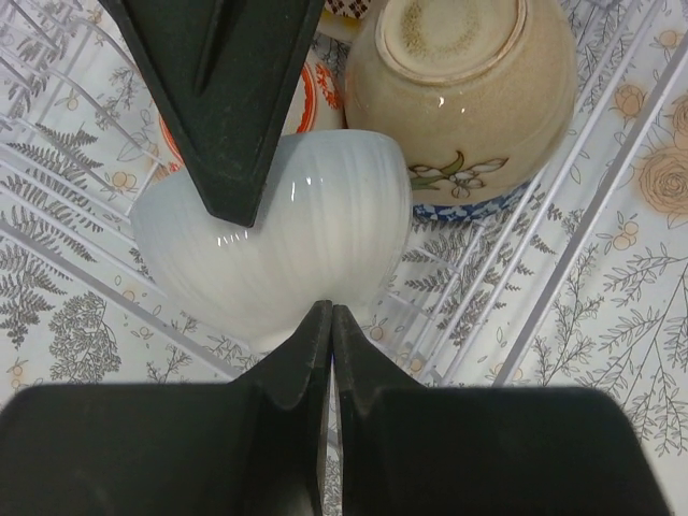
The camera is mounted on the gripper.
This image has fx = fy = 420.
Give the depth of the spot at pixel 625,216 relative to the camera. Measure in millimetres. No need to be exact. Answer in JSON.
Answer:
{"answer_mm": 252}
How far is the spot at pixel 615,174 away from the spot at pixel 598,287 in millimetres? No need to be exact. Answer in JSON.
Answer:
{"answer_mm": 69}
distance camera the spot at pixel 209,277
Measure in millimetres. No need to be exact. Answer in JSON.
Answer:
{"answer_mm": 140}
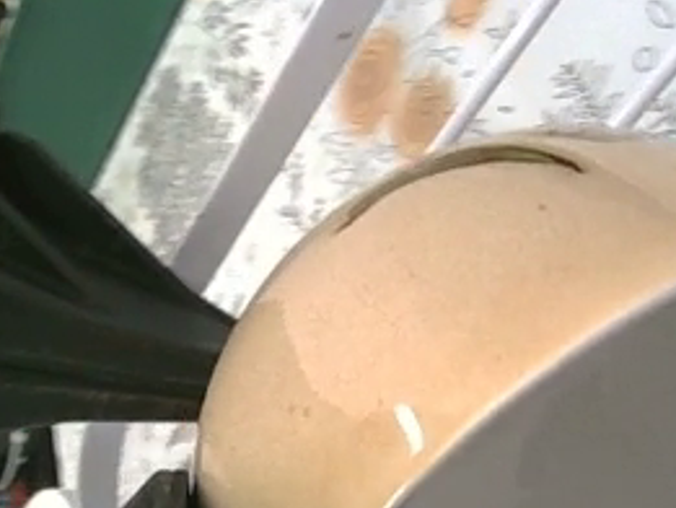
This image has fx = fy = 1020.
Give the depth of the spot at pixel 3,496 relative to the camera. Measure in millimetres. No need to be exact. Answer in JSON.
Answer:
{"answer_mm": 665}
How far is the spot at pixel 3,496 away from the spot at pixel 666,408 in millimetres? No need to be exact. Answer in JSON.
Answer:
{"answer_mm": 580}
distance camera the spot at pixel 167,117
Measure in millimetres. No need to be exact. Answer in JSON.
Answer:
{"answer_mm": 545}
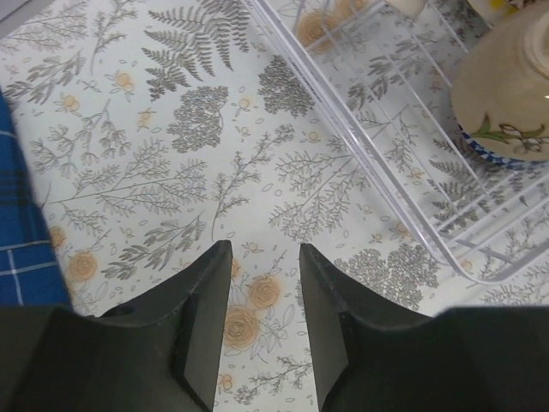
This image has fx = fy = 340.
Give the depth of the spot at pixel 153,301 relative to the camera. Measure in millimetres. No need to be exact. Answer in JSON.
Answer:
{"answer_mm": 81}
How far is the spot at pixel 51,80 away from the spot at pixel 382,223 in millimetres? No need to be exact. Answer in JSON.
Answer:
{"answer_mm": 349}
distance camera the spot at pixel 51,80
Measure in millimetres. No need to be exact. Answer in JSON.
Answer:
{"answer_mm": 329}
